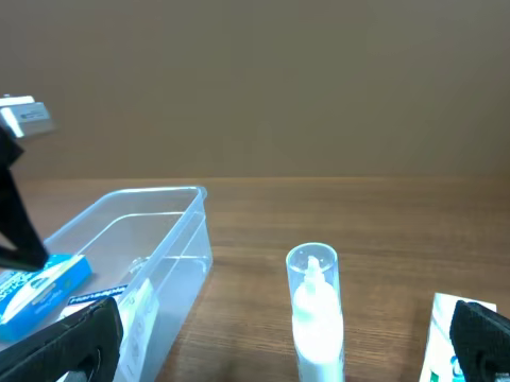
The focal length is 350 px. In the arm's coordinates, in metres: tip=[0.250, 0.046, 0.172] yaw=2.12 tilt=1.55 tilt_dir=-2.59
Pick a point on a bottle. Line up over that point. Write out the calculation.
Bottle: at (304, 288)
Going straight down, the gripper lands: below the image
Offset right in the image: about -0.001 m
Offset up in the image: about 0.080 m
Image right, in the arm's axes = (cos(yaw), sin(yaw)) = (cos(2.12), sin(2.12)) = (-0.522, 0.853)
Image up, in the arm's axes = (-sin(yaw), cos(yaw)) = (-0.853, -0.522)
Move = offset right * image right + offset up * image up = -0.001 * (-0.522, 0.853) + 0.080 * (-0.853, -0.522) = (-0.068, -0.043) m
New position = tip + move = (0.250, 0.046) + (-0.068, -0.043) = (0.182, 0.003) m
Distance to move = sqrt((-0.068)^2 + (-0.043)^2) = 0.080 m
Lined up before moving (within 0.02 m)? 0.080 >= 0.02, so no
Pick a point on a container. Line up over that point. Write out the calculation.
Container: at (139, 235)
Going straight down, the gripper lands: below the image
Offset right in the image: about -0.213 m
Offset up in the image: about 0.292 m
Image right, in the arm's axes = (cos(yaw), sin(yaw)) = (cos(2.12), sin(2.12)) = (-0.522, 0.853)
Image up, in the arm's axes = (-sin(yaw), cos(yaw)) = (-0.853, -0.522)
Move = offset right * image right + offset up * image up = -0.213 * (-0.522, 0.853) + 0.292 * (-0.853, -0.522) = (-0.138, -0.334) m
New position = tip + move = (0.250, 0.046) + (-0.138, -0.334) = (0.112, -0.288) m
Distance to move = sqrt((-0.138)^2 + (-0.334)^2) = 0.361 m
Lined up before moving (within 0.02 m)? 0.361 >= 0.02, so no
